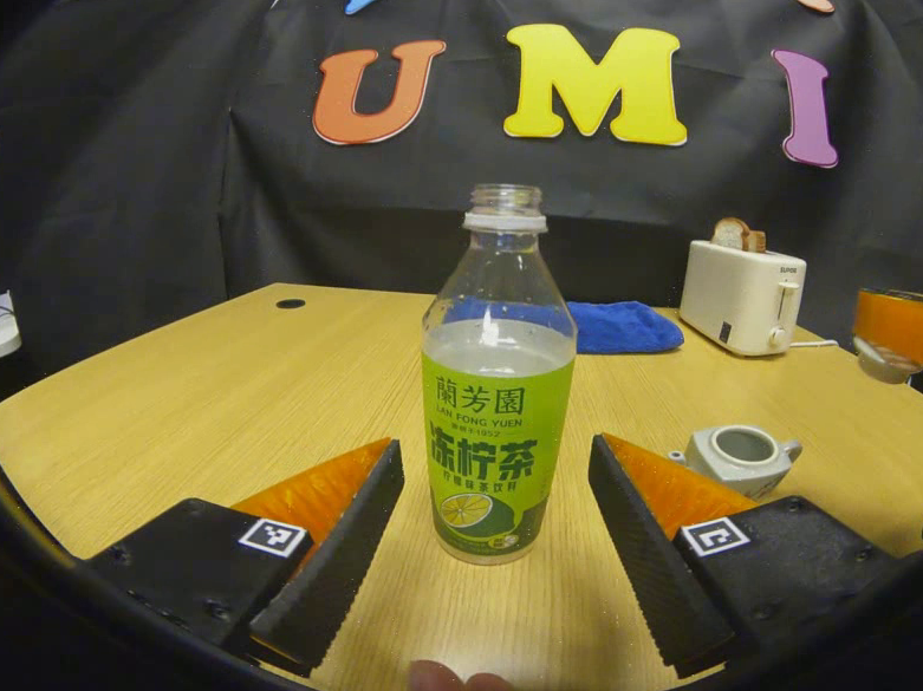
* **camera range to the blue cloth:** 18.6 in.
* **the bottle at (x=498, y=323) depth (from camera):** 4.8 in.
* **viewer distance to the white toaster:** 16.2 in.
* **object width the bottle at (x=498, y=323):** 2.0 in.
